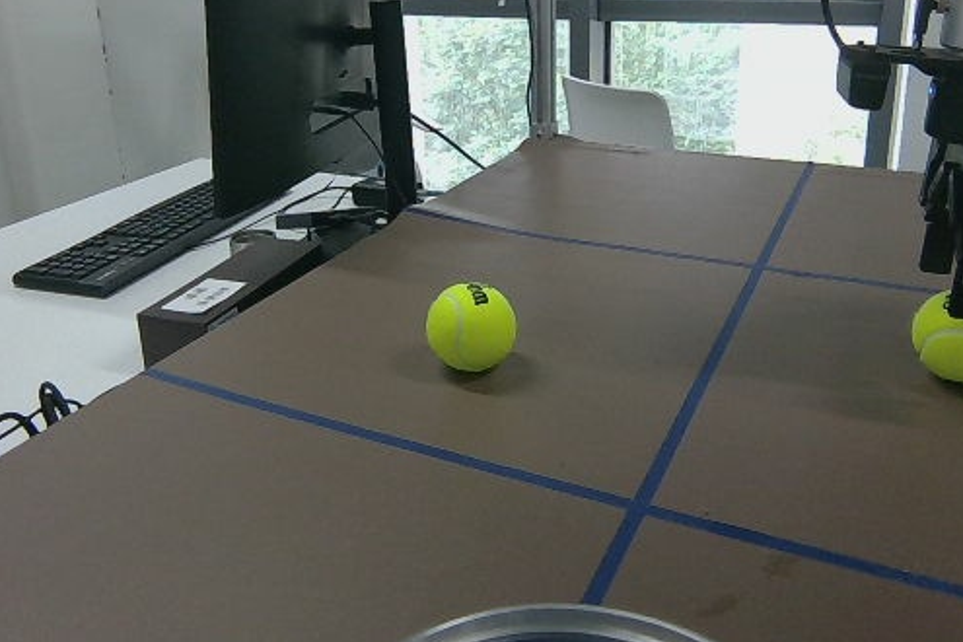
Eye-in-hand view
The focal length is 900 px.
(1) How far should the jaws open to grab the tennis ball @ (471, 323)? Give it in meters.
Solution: 0.066 meters.
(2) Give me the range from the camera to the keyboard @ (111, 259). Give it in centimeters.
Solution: 116.2 centimeters.
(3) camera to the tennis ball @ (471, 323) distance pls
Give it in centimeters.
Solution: 67.1 centimeters.
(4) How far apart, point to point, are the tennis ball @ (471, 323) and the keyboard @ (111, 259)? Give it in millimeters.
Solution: 682 millimeters.
